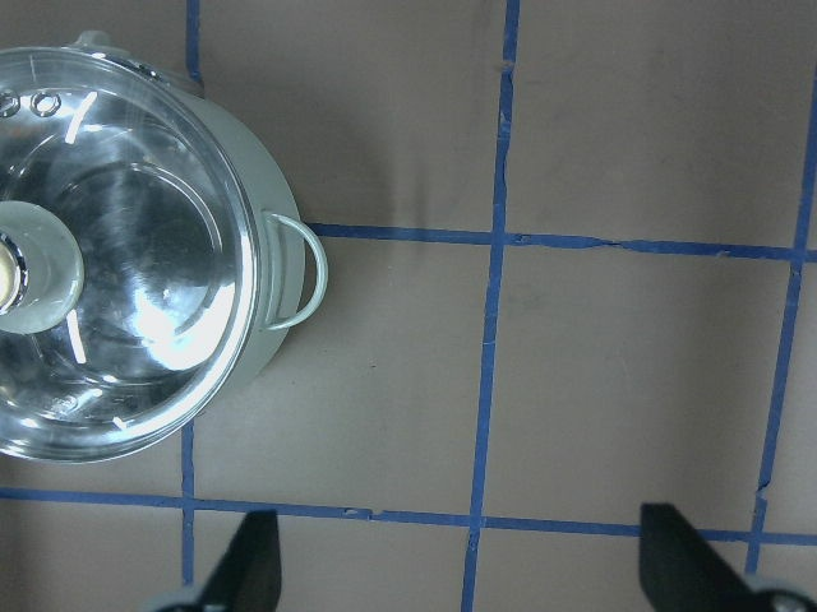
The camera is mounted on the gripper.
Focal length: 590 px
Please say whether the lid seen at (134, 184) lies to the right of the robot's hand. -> No.
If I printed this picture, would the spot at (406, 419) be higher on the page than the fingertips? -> Yes.
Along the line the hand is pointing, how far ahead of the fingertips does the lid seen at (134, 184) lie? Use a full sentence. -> The along-axis distance from the fingertips to the lid seen at (134, 184) works out to 10.9in.
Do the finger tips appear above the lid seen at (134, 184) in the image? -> No.
